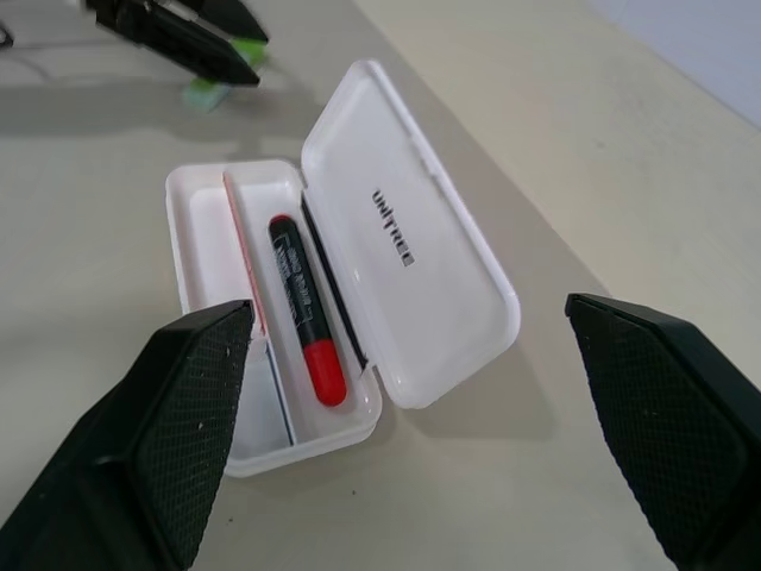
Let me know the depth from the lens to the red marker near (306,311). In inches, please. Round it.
10 inches
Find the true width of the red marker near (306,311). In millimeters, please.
17 millimeters
